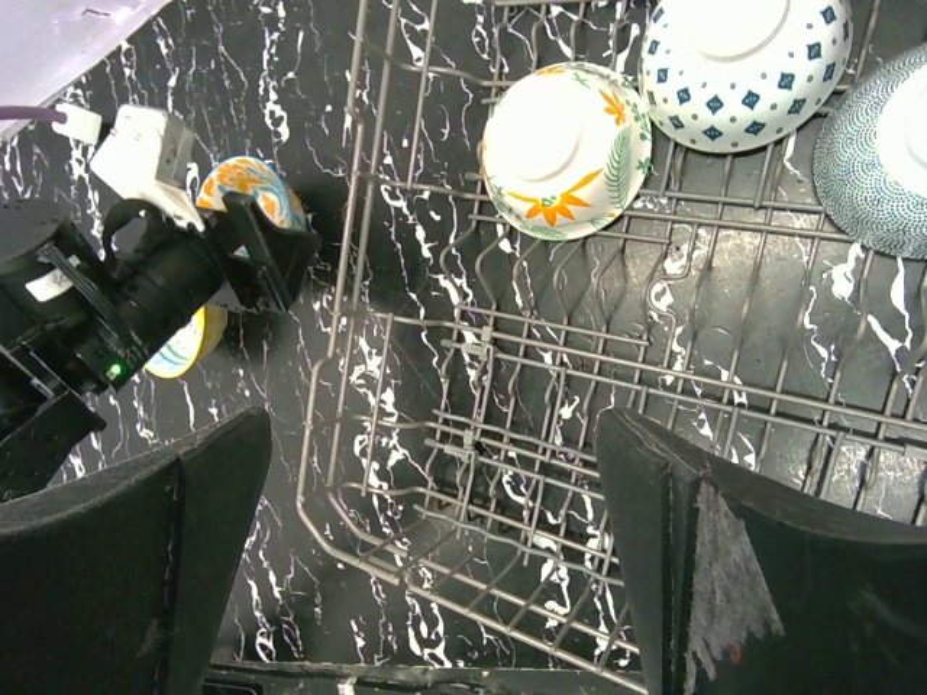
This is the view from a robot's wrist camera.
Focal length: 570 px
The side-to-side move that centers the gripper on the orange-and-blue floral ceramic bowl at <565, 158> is 7.3 cm to the right.
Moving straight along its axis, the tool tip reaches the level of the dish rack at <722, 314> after 17.0 cm.
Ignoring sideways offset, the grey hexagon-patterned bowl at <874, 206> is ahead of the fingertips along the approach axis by 16.0 cm.
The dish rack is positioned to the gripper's right.
